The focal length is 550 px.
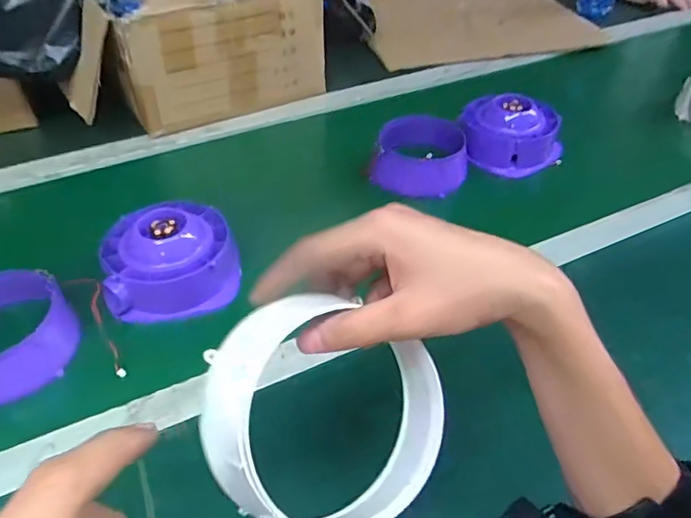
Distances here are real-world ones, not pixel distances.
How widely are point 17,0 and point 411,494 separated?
70.5 centimetres

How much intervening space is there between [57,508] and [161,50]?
0.687m

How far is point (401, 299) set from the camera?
0.278 metres

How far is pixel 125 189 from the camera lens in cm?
107.8

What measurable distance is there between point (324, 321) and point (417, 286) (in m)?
0.051

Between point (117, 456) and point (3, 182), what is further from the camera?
point (3, 182)

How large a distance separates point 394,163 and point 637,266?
308 mm

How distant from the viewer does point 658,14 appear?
1170 mm

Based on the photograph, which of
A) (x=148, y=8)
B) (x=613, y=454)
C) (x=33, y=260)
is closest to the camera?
(x=613, y=454)

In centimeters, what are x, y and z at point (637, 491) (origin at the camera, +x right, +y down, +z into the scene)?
(14.9, 11.9, 28.1)

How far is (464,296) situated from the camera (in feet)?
0.893

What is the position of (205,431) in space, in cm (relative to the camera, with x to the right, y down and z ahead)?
(-7.3, 9.0, 28.7)

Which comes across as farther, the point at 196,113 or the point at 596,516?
the point at 196,113

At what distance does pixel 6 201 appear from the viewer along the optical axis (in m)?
1.042

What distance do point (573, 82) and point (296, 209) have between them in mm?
618

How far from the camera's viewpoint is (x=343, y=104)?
2.856 feet

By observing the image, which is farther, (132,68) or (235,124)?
(235,124)

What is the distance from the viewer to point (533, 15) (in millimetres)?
1094

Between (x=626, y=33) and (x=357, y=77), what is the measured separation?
69.3 centimetres

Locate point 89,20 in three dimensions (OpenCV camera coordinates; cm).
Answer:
(-33.6, -31.3, 72.2)

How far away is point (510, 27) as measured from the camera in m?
1.098

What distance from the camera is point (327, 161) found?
0.978 metres

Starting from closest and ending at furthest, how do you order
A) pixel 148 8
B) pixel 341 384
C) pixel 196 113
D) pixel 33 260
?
1. pixel 341 384
2. pixel 148 8
3. pixel 196 113
4. pixel 33 260
